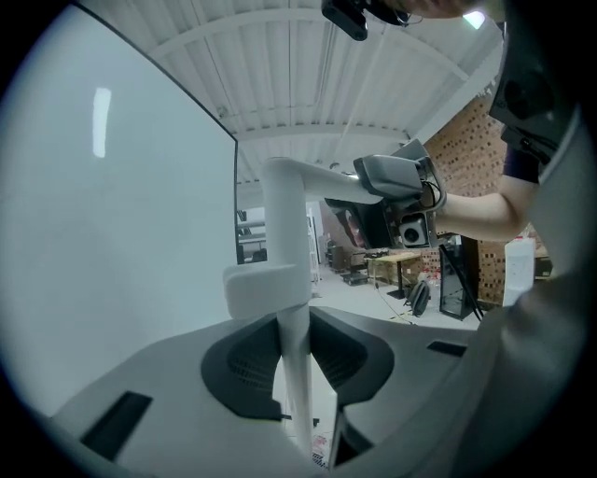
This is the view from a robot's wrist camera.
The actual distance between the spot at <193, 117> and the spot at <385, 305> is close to 296 centimetres.
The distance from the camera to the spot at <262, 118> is 162 centimetres.
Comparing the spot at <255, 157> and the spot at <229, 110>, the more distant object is the spot at <255, 157>.
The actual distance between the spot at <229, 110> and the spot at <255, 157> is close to 111 centimetres.
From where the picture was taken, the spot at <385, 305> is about 195 centimetres away.
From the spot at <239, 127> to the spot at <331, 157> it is 189 centimetres.
